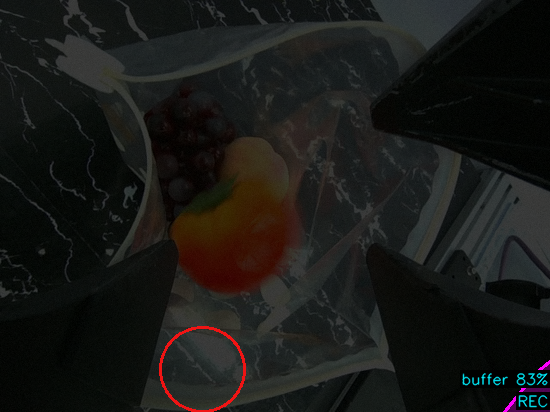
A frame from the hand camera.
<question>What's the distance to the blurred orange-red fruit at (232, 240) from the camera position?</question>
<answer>Close to 209 millimeters.</answer>
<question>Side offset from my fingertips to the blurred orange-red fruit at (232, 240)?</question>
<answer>26 millimeters to the left, roughly.</answer>
